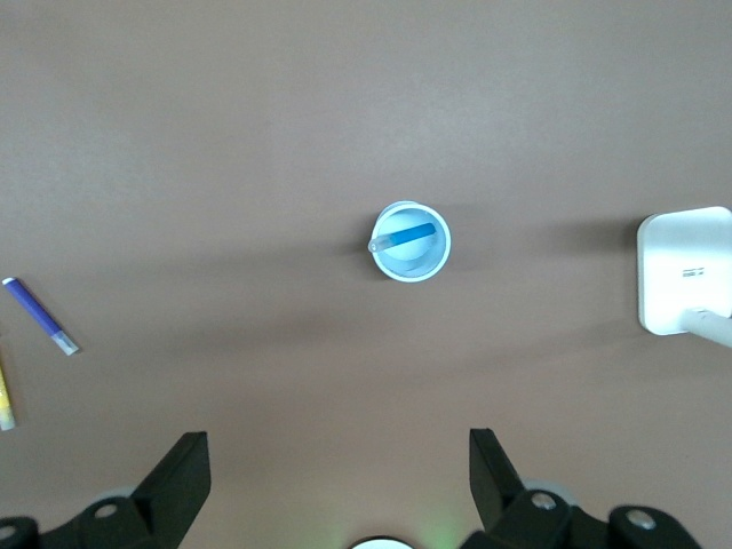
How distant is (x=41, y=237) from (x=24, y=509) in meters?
0.441

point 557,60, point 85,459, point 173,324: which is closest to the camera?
point 557,60

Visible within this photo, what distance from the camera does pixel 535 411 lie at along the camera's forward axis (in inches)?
25.50

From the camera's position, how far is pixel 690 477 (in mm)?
669

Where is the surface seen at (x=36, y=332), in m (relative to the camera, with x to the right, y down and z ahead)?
(-0.476, 0.080, 0.627)

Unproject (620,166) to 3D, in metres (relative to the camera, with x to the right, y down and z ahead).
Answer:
(0.327, -0.143, 0.570)

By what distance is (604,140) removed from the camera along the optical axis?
563 mm

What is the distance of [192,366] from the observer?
63.8 cm

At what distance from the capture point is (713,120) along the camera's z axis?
1.826 feet

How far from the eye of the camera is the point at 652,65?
54.3cm

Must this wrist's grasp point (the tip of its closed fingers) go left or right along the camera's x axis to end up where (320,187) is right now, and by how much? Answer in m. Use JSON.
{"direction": "left", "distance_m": 0.052}

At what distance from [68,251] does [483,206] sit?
56.7 cm

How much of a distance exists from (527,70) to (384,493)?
632mm

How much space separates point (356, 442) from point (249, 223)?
356 mm

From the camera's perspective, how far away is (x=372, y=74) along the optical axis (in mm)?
549

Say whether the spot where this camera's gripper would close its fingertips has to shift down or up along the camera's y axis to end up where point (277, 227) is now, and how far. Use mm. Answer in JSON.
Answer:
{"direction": "up", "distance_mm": 126}

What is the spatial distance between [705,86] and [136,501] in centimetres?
71.2

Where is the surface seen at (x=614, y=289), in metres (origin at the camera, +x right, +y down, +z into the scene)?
(0.339, 0.019, 0.606)

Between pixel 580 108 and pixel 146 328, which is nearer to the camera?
pixel 580 108

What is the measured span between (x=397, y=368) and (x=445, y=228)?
0.236 meters

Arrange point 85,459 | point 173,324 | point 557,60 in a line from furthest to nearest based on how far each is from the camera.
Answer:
1. point 85,459
2. point 173,324
3. point 557,60

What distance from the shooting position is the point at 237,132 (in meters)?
0.566

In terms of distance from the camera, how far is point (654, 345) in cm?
62.2

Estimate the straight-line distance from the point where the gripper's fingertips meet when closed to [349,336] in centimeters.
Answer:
46.3

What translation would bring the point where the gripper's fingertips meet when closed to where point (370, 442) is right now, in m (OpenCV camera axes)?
(0.013, 0.189, 0.498)

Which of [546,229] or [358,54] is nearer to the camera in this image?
[358,54]

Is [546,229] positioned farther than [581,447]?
No
